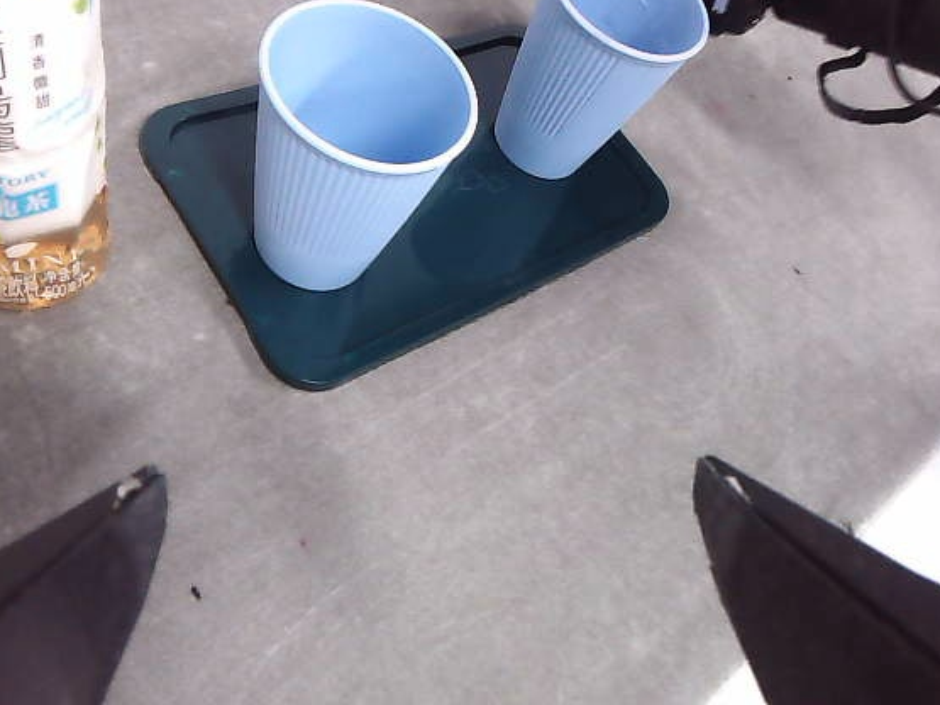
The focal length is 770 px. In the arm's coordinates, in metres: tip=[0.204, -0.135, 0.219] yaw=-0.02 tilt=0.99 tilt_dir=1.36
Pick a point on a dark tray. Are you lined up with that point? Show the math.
Dark tray: pixel (493, 231)
Spot straight below the gripper: (289, 684)
Gap right in the image ≈ 0.086 m
Gap up in the image ≈ 0.220 m
Image right, in the arm's axes = (cos(yaw), sin(yaw)) = (cos(-0.02), sin(-0.02)) = (1.000, -0.020)
Image up, in the arm's axes = (-sin(yaw), cos(yaw)) = (0.020, 1.000)
Move = gap right · image right + gap up · image up = 0.086 · (1.000, -0.020) + 0.220 · (0.020, 1.000) = (0.090, 0.218) m
New position = tip + move = (0.204, -0.135) + (0.090, 0.218) = (0.294, 0.083) m
Distance to move = √(0.090² + 0.218²) = 0.236 m
Lined up (within 0.02 m)? 0.236 ≥ 0.02, so no
